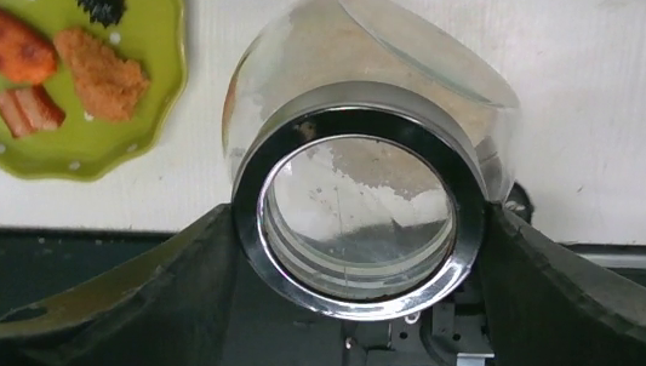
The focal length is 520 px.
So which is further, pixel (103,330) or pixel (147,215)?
pixel (147,215)
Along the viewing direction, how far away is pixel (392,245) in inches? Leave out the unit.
5.4
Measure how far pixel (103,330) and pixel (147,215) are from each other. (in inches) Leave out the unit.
13.3
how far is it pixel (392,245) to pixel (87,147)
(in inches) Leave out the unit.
12.0
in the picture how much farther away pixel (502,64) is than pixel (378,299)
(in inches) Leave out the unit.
7.8
